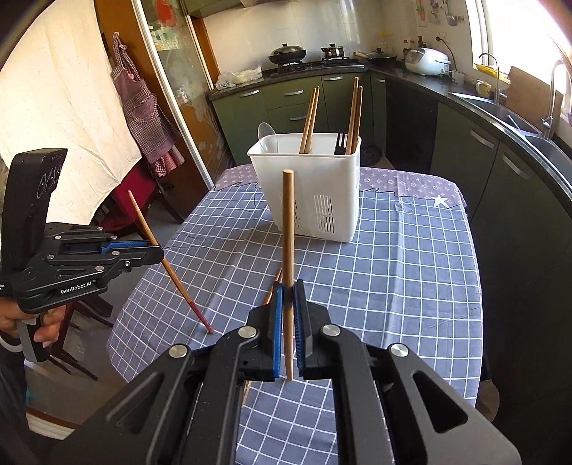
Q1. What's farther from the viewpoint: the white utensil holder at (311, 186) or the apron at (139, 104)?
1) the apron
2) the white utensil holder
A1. 1) the apron

